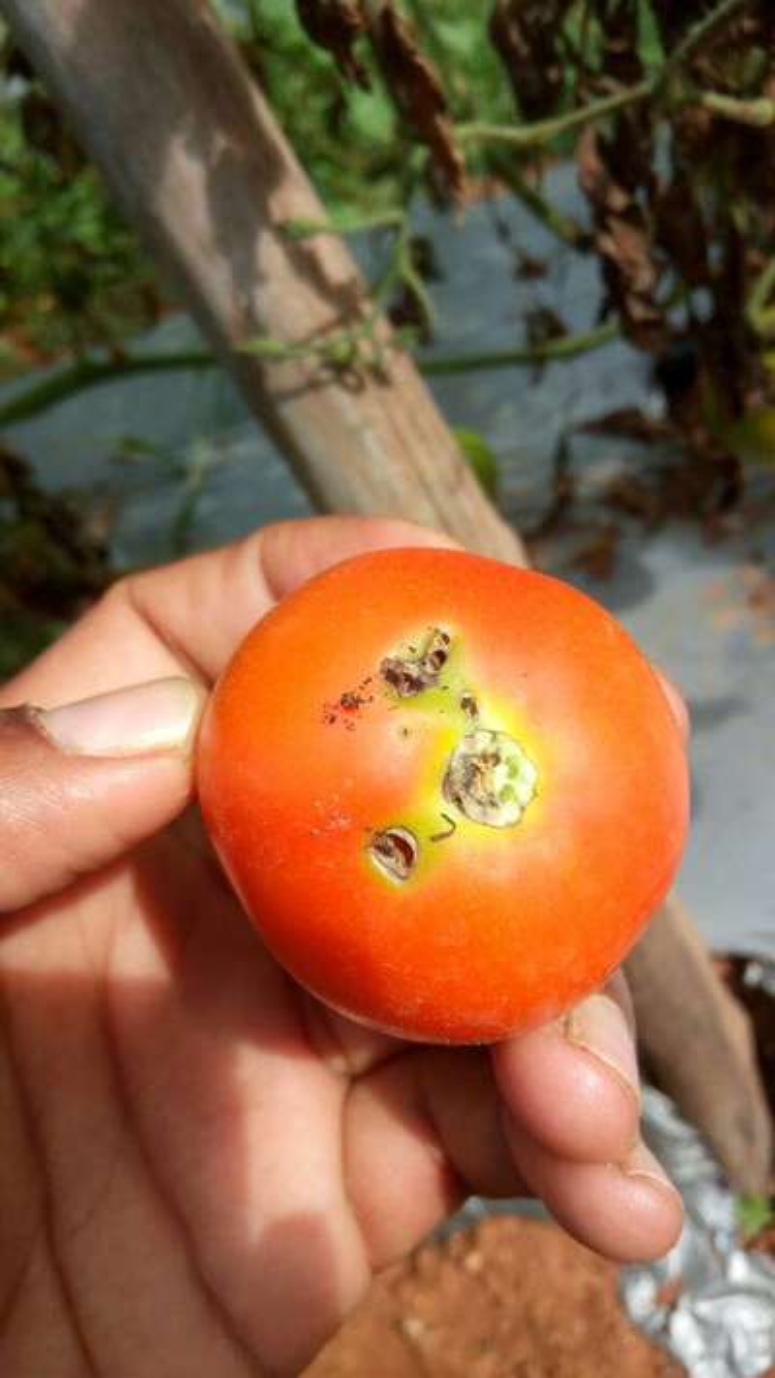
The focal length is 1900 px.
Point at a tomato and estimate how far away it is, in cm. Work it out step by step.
Location: (442, 793)
Edge pixels: (299, 592), (589, 991)
Apparent size = √((589 − 299)² + (991 − 592)²) = 493 px
Real size ≈ 6.2 cm
Distance = focal length × real size ÷ apparent size = 1900 × 6.2 ÷ 493 = 23.9 cm
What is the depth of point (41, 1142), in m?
0.31
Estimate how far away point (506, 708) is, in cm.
23.9
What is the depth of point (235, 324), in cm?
33.0
